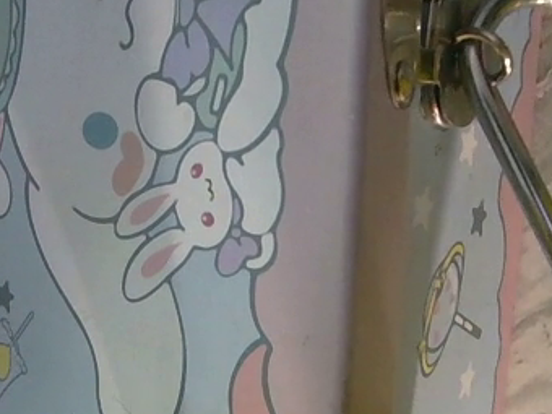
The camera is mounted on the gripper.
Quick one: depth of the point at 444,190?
~10.2 centimetres
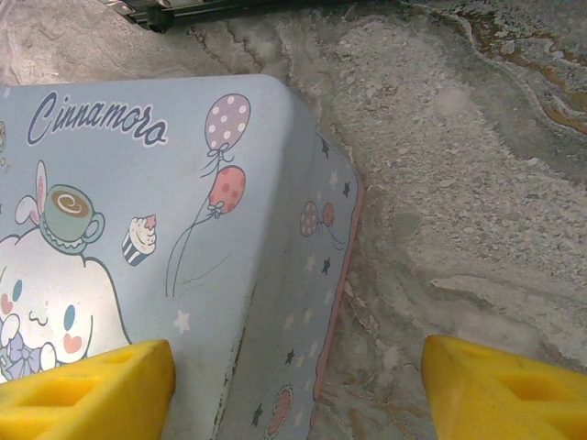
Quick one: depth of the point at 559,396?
~6.6 centimetres
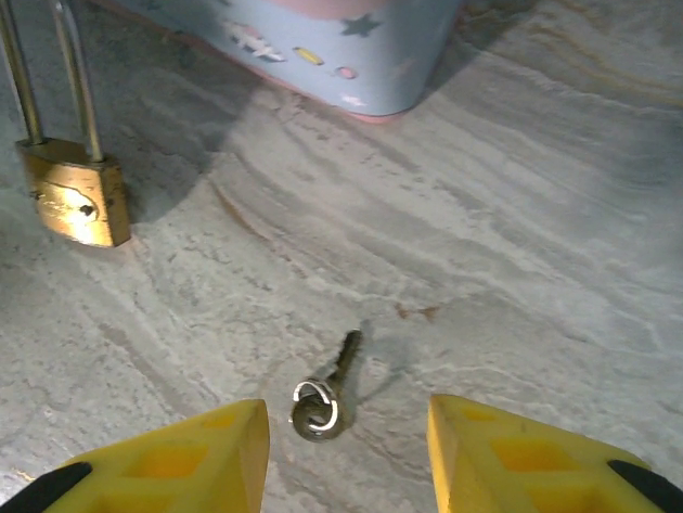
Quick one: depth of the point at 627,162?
~10.6 centimetres
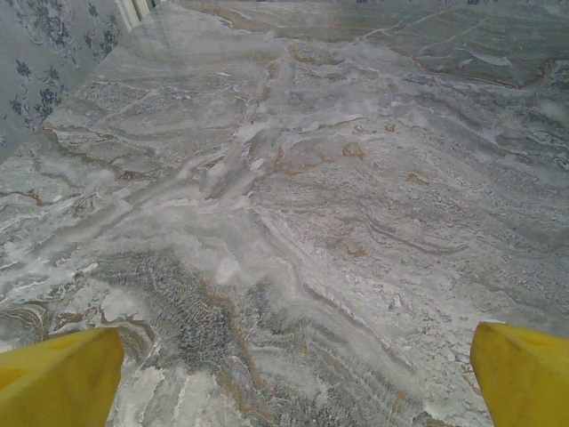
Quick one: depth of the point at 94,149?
~24.1 centimetres
